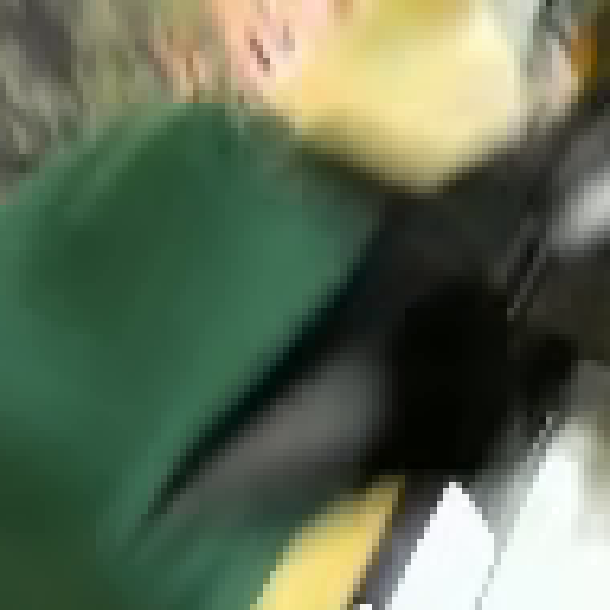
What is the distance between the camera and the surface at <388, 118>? 90.9 centimetres
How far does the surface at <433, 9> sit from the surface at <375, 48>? 9.5 centimetres
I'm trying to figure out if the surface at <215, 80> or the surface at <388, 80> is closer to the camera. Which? The surface at <215, 80>
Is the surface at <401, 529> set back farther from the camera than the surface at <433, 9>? No
